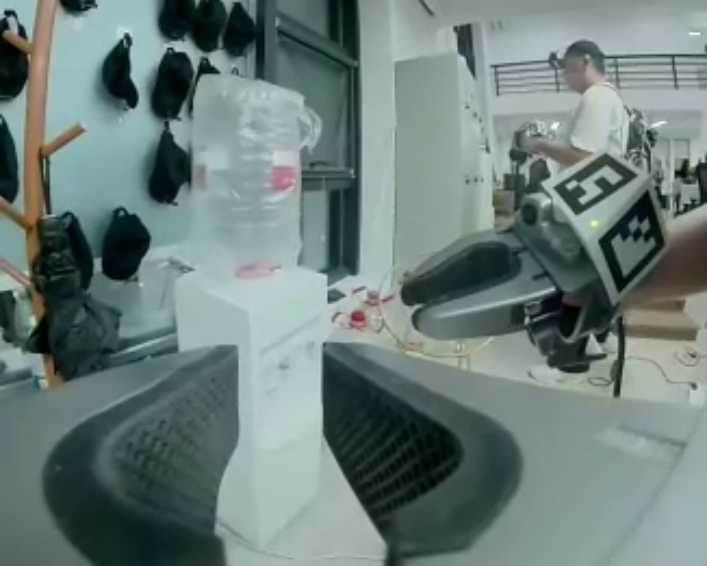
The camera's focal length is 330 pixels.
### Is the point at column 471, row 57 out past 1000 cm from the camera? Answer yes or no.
No.

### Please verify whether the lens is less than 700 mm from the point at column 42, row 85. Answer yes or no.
Yes.

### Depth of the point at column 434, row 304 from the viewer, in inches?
9.3 in.

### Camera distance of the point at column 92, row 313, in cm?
43.5 cm.

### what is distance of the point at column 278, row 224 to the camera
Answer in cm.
73.3 cm.

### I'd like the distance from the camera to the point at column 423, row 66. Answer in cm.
179.7 cm.

